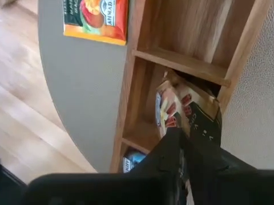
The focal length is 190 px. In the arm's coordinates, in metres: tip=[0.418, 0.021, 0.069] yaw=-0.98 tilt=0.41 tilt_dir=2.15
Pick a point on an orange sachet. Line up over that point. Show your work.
Orange sachet: at (95, 20)
Going straight down, the gripper lands at: (208, 99)
Gap right in the picture ≈ -0.115 m
Gap up in the picture ≈ 0.070 m
Picture right, in the arm's axes = (cos(yaw), sin(yaw)) = (cos(-0.98), sin(-0.98)) = (0.557, -0.830)
Picture up, in the arm's axes = (-sin(yaw), cos(yaw)) = (0.830, 0.557)
Move = gap right × picture right + gap up × picture up = -0.115 × (0.557, -0.830) + 0.070 × (0.830, 0.557) = (-0.006, 0.134) m
New position = tip + move = (0.418, 0.021) + (-0.006, 0.134) = (0.412, 0.155) m
Length of the move = √((-0.006)² + 0.134²) = 0.134 m
Already lined up (within 0.02 m)? 0.134 ≥ 0.02, so no
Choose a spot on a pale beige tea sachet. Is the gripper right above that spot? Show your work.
Pale beige tea sachet: at (174, 104)
Going straight down, the gripper lands at: (208, 99)
Gap right in the picture ≈ -0.012 m
Gap up in the picture ≈ 0.012 m (as if seen from straight overhead; perspective puts the point's pixel below the landing spot)
Picture right, in the arm's axes = (cos(yaw), sin(yaw)) = (cos(-0.98), sin(-0.98)) = (0.557, -0.830)
Picture up, in the arm's axes = (-sin(yaw), cos(yaw)) = (0.830, 0.557)
Move = gap right × picture right + gap up × picture up = -0.012 × (0.557, -0.830) + 0.012 × (0.830, 0.557) = (0.003, 0.017) m
New position = tip + move = (0.418, 0.021) + (0.003, 0.017) = (0.421, 0.038) m
Length of the move = √(0.003² + 0.017²) = 0.017 m
Lined up (within 0.02 m)? 0.017 < 0.02, so yes
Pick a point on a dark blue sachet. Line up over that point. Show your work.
Dark blue sachet: at (133, 159)
Going straight down, the gripper lands at: (208, 99)
Gap right in the picture ≈ -0.056 m
Gap up in the picture ≈ -0.053 m
Picture right, in the arm's axes = (cos(yaw), sin(yaw)) = (cos(-0.98), sin(-0.98)) = (0.557, -0.830)
Picture up, in the arm's axes = (-sin(yaw), cos(yaw)) = (0.830, 0.557)
Move = gap right × picture right + gap up × picture up = -0.056 × (0.557, -0.830) + (-0.053) × (0.830, 0.557) = (-0.075, 0.017) m
New position = tip + move = (0.418, 0.021) + (-0.075, 0.017) = (0.343, 0.038) m
Length of the move = √((-0.075)² + 0.017²) = 0.077 m
Already lined up (within 0.02 m)? 0.077 ≥ 0.02, so no
